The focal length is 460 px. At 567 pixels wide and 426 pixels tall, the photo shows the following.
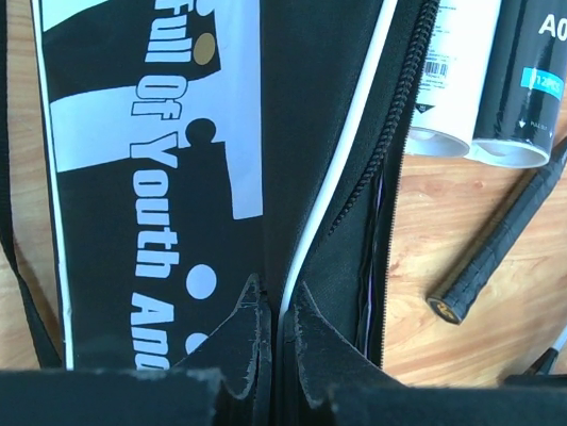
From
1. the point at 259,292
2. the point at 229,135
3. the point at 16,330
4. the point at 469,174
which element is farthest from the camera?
the point at 469,174

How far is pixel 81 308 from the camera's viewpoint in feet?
0.668

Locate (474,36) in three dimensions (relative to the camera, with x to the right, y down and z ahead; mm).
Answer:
(117, -107, 283)

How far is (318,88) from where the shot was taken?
12.2 centimetres

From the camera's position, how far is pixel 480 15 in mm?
286

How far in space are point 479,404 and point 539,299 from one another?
45.7cm

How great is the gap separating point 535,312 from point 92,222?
39.7 cm

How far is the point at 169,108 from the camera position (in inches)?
7.51

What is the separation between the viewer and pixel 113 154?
0.199 m

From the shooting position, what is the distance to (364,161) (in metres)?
0.117

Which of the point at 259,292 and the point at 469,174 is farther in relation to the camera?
the point at 469,174

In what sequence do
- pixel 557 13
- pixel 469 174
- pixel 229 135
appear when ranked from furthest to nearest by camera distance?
pixel 469 174, pixel 557 13, pixel 229 135

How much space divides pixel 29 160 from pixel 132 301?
0.096m

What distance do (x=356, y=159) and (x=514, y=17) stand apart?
265 mm

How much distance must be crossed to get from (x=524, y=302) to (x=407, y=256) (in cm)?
15.1

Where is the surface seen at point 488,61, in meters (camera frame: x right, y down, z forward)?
(0.140, -0.103, 0.315)

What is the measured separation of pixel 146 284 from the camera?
191 mm

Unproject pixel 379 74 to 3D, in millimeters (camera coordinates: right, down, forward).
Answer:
(24, -35, 116)

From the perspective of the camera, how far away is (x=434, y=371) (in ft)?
1.196

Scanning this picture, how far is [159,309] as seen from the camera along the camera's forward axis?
0.187 m

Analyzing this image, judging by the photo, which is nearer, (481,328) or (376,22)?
(376,22)

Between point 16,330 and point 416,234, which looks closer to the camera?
point 16,330

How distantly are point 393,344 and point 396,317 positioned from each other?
20 millimetres
